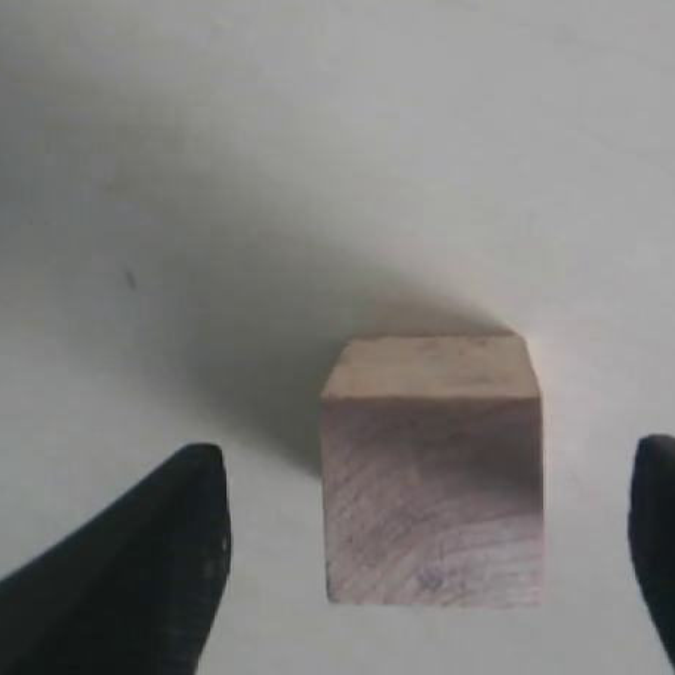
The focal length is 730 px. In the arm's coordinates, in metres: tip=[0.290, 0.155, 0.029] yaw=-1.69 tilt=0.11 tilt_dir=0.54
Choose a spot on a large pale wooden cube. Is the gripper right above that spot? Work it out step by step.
Large pale wooden cube: pixel (431, 419)
Where the gripper would land: (431, 480)
Offset right in the image ~ 0.000 m
Offset up in the image ~ 0.011 m
Image right, in the arm's axes = (cos(yaw), sin(yaw)) = (cos(-1.69), sin(-1.69)) = (-0.119, -0.993)
Image up, in the arm's axes = (-sin(yaw), cos(yaw)) = (0.993, -0.119)
Move = offset right * image right + offset up * image up = 0.000 * (-0.119, -0.993) + 0.011 * (0.993, -0.119) = (0.011, -0.001) m
New position = tip + move = (0.290, 0.155) + (0.011, -0.001) = (0.301, 0.154) m
Distance to move = sqrt(0.011**2 + (-0.001)**2) = 0.011 m
Lined up (within 0.02 m)? 0.011 < 0.02, so yes
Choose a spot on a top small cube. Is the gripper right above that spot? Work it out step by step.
Top small cube: pixel (401, 367)
Where the gripper would land: (431, 480)
Offset right in the image ~ -0.007 m
Offset up in the image ~ 0.013 m
Image right, in the arm's axes = (cos(yaw), sin(yaw)) = (cos(-1.69), sin(-1.69)) = (-0.119, -0.993)
Image up, in the arm's axes = (-sin(yaw), cos(yaw)) = (0.993, -0.119)
Move = offset right * image right + offset up * image up = -0.007 * (-0.119, -0.993) + 0.013 * (0.993, -0.119) = (0.014, 0.005) m
New position = tip + move = (0.290, 0.155) + (0.014, 0.005) = (0.304, 0.160) m
Distance to move = sqrt(0.014**2 + 0.005**2) = 0.015 m
Lined up (within 0.02 m)? 0.015 < 0.02, so yes
